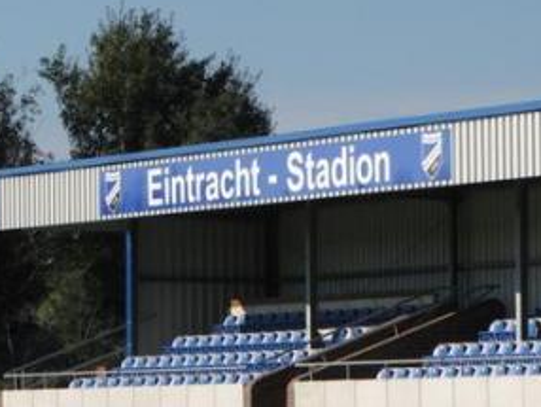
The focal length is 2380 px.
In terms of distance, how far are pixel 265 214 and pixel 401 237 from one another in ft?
18.8

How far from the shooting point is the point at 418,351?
55.3 m

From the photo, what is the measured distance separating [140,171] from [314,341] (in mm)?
6621

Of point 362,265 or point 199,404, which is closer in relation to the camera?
point 199,404

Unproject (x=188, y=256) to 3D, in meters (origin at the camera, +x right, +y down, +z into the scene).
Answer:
(-2.26, 1.45, 65.49)

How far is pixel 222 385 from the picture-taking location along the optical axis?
2086 inches

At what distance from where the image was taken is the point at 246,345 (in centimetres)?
5934

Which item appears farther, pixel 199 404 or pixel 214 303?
pixel 214 303

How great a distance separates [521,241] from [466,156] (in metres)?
2.30

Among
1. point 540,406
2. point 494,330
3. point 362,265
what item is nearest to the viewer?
point 540,406

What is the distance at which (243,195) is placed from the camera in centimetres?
5668

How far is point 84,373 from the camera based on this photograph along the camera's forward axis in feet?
196

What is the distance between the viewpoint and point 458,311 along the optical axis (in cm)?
5701

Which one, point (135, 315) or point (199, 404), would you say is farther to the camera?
point (135, 315)

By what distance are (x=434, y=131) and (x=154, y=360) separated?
1211 centimetres

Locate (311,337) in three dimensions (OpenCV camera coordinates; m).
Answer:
(0.97, 3.22, 57.10)

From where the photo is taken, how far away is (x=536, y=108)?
1916 inches

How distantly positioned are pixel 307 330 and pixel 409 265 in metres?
5.15

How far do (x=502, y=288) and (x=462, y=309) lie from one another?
56.9 inches

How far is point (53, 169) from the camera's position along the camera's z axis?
62.2m

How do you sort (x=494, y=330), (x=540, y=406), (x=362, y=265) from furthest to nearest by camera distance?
(x=362, y=265) → (x=494, y=330) → (x=540, y=406)

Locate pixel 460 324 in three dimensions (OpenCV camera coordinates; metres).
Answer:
(4.51, 2.87, 56.38)

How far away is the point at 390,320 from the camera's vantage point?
2252 inches
